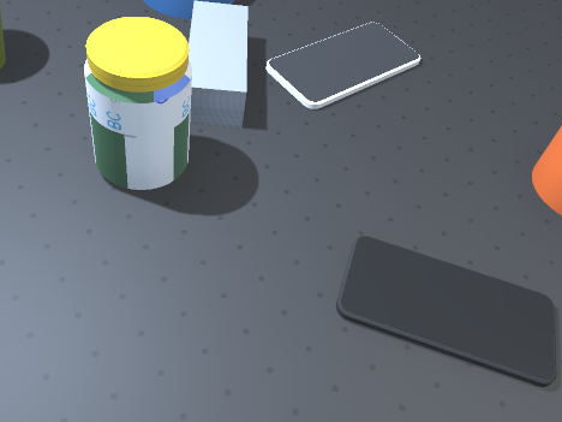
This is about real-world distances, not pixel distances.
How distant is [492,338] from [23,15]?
49.7cm

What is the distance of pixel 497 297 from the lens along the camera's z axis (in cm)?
42.3

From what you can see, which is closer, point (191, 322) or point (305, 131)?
point (191, 322)

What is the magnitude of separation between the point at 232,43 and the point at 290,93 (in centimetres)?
7.0

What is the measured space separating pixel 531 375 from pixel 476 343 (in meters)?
0.038

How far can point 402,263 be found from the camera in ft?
1.409

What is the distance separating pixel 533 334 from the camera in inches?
16.08

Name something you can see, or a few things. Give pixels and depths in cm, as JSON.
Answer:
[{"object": "phone", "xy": [341, 64], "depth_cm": 56.9}, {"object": "block", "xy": [219, 64], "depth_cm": 49.3}]

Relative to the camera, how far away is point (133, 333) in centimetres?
37.5

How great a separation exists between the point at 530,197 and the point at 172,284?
30.3 cm

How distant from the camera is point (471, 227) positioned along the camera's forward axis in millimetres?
472

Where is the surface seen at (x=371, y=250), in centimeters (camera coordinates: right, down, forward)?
(6.5, 2.8, 43.3)

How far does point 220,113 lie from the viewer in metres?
0.492

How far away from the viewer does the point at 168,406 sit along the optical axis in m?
0.350

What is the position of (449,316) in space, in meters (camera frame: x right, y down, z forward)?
(0.113, 0.070, 0.407)

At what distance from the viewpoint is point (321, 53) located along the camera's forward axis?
575mm
